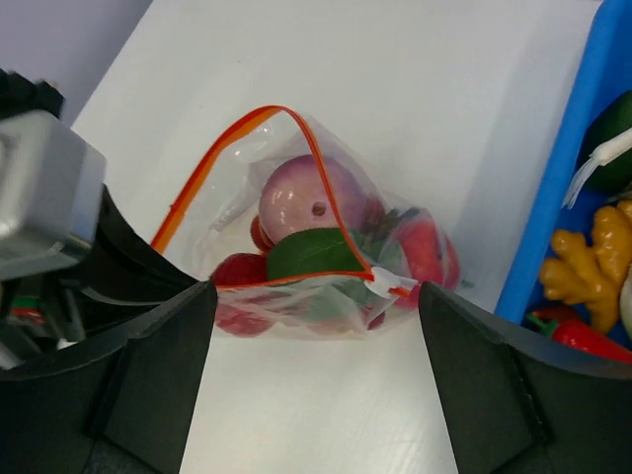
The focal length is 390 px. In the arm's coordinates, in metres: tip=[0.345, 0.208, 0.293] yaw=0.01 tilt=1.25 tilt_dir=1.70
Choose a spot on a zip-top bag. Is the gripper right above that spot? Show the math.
Zip-top bag: at (306, 237)
Spot straight below the gripper: (405, 350)
Offset right in the image: about -0.040 m
Offset up in the image: about 0.063 m
Image right, in the arm's axes = (cos(yaw), sin(yaw)) = (cos(0.01), sin(0.01)) = (1.000, 0.010)
Image up, in the arm's axes = (-sin(yaw), cos(yaw)) = (-0.010, 1.000)
Move = offset right * image right + offset up * image up = -0.040 * (1.000, 0.010) + 0.063 * (-0.010, 1.000) = (-0.041, 0.063) m
Goal = tip + move = (0.345, 0.208) + (-0.041, 0.063) = (0.304, 0.271) m
Length of the move = sqrt((-0.041)^2 + 0.063^2) = 0.075 m
Lined up (within 0.02 m)? 0.075 >= 0.02, so no
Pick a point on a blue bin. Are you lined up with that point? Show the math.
Blue bin: at (568, 188)
Spot straight below the gripper: (405, 350)
Offset right in the image: about 0.146 m
Offset up in the image: about 0.107 m
Image right, in the arm's axes = (cos(yaw), sin(yaw)) = (cos(0.01), sin(0.01)) = (1.000, 0.010)
Image up, in the arm's axes = (-sin(yaw), cos(yaw)) = (-0.010, 1.000)
Move = offset right * image right + offset up * image up = 0.146 * (1.000, 0.010) + 0.107 * (-0.010, 1.000) = (0.145, 0.108) m
Goal = tip + move = (0.345, 0.208) + (0.145, 0.108) = (0.490, 0.316) m
Length of the move = sqrt(0.145^2 + 0.108^2) = 0.181 m
Lined up (within 0.02 m)? 0.181 >= 0.02, so no
